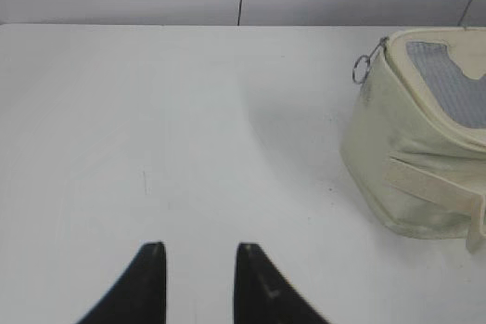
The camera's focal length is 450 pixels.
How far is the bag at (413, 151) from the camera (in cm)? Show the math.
Physical size ≈ 19.5 cm
Endpoints: (413, 28), (413, 237)
Size in the image = 237 - 28 = 209 px
Depth = focal length · physical size / size in the image = 450 · 19.5 / 209 = 42.0 cm
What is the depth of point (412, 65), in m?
0.397
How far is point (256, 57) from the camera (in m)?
0.656
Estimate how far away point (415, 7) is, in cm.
75.5
